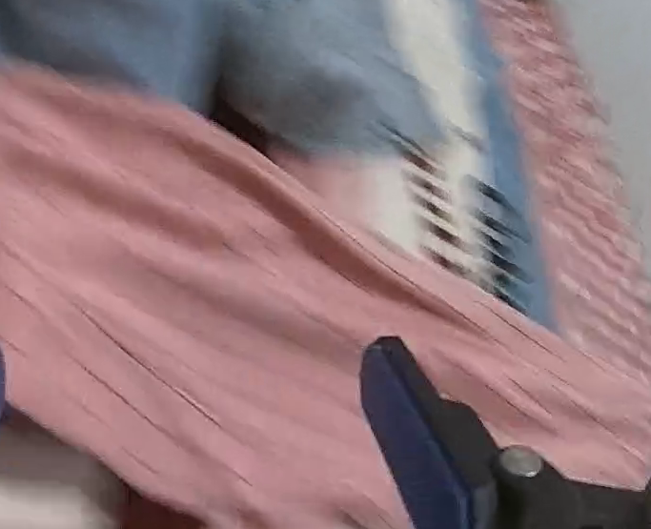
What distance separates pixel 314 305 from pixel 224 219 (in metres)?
0.066

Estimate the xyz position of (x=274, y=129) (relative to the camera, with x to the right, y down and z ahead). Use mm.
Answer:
(-30, -82, 347)

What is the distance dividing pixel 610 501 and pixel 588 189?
27.84 inches

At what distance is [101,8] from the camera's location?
0.227 m

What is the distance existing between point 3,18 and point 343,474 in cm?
28.8

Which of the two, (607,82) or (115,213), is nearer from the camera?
(115,213)

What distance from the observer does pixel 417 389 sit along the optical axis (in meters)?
0.100

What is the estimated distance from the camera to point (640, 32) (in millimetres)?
2184

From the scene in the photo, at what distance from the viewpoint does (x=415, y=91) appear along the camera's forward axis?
492 millimetres

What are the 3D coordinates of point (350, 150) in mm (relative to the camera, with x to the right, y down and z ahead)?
(18, -79, 405)

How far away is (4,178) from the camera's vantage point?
21.0 cm

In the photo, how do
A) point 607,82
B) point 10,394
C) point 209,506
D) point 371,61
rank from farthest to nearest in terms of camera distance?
point 607,82 > point 371,61 > point 209,506 > point 10,394

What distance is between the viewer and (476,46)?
668mm

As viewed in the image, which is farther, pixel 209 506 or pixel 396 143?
pixel 396 143

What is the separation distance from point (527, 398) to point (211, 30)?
12.43 inches

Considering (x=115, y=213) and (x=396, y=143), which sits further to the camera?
(x=396, y=143)

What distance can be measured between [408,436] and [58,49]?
235mm

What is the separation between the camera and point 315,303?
308 mm

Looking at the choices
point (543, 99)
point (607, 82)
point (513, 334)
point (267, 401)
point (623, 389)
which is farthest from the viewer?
point (607, 82)

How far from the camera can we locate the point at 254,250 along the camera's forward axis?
29.2cm

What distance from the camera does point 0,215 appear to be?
0.641 ft

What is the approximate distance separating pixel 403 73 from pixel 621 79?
221.5 cm

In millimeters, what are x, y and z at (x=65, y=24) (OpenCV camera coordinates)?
(-116, -109, 230)
